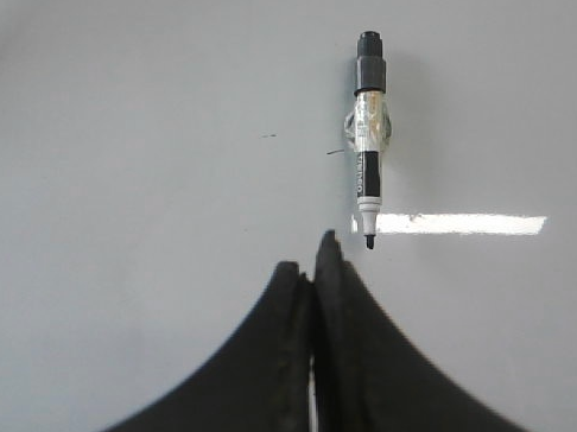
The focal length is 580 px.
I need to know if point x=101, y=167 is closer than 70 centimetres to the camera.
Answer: Yes.
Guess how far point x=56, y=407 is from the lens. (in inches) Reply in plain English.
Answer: Point x=56, y=407 appears at a camera distance of 14.4 inches.
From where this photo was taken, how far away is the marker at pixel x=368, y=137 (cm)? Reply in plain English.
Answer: Looking through the camera, the marker at pixel x=368, y=137 is about 34.5 centimetres away.
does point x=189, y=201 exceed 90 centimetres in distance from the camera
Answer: No.
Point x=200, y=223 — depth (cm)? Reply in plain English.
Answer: The distance between the lens and point x=200, y=223 is 37.2 centimetres.
